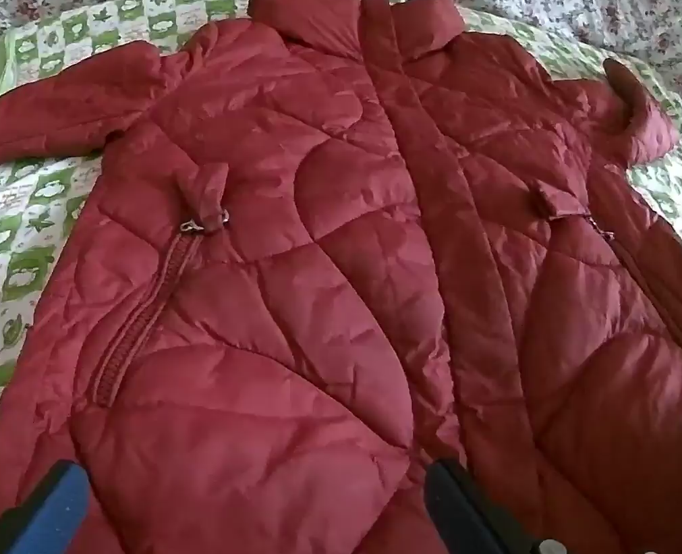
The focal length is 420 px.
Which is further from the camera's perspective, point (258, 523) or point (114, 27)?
point (114, 27)

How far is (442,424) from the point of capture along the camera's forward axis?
213mm

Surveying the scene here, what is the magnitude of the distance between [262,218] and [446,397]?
0.503 ft

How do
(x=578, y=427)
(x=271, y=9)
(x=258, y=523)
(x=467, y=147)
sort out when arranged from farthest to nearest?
1. (x=271, y=9)
2. (x=467, y=147)
3. (x=578, y=427)
4. (x=258, y=523)

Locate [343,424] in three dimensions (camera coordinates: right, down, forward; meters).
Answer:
(0.003, 0.070, 0.192)

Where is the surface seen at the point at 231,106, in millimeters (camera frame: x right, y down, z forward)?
(-85, -146, 322)

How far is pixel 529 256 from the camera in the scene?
0.875 ft

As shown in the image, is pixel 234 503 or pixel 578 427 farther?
pixel 578 427

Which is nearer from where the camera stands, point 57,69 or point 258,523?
point 258,523

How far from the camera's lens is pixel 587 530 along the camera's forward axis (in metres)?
0.16

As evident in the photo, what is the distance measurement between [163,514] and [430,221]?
0.24m

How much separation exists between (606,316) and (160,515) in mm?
278

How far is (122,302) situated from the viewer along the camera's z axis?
211 millimetres

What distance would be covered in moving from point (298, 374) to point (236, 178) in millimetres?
144

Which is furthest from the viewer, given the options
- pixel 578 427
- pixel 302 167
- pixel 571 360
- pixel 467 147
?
pixel 467 147

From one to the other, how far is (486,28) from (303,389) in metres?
0.63

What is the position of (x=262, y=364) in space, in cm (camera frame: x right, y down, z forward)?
(-3.9, 4.3, 20.2)

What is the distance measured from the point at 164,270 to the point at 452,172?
0.728 feet

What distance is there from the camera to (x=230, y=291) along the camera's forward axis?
224 millimetres

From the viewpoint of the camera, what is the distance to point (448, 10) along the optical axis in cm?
44.8

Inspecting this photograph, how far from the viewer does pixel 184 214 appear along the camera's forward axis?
10.03 inches

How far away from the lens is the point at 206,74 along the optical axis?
0.35m

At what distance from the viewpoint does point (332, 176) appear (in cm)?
29.0
